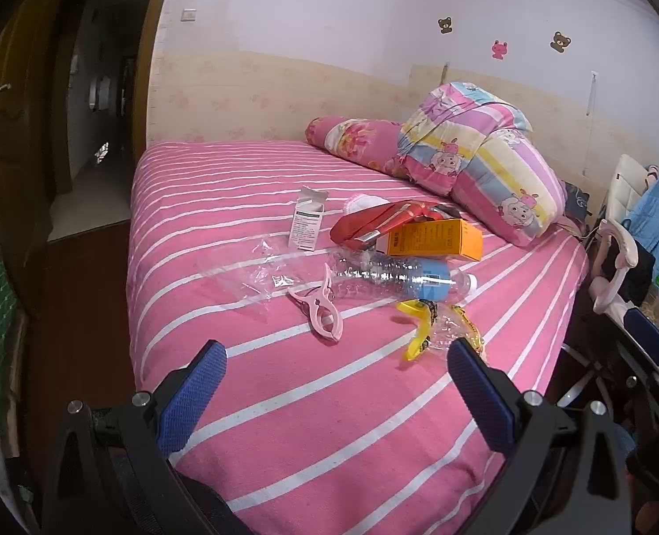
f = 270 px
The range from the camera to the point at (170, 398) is 0.067 m.
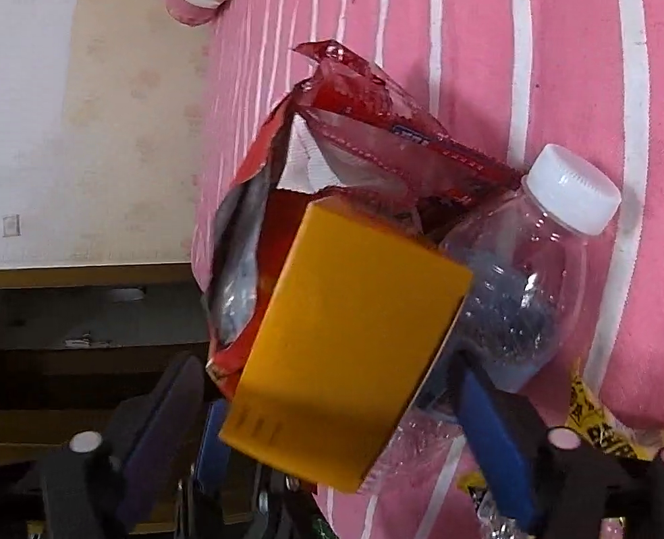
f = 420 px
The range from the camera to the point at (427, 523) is 0.231 m.
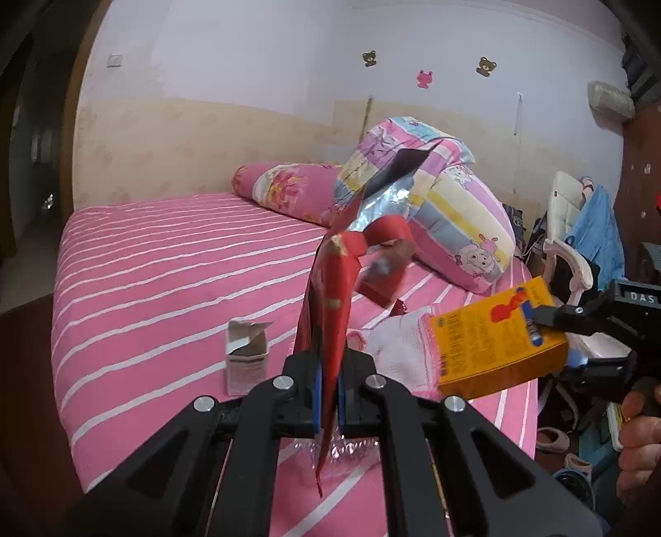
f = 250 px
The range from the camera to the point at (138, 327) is 0.289 m.
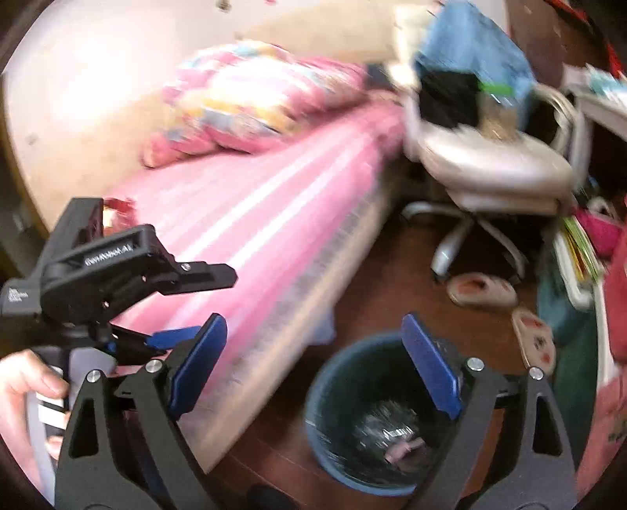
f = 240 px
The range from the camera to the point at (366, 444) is 0.423 m.
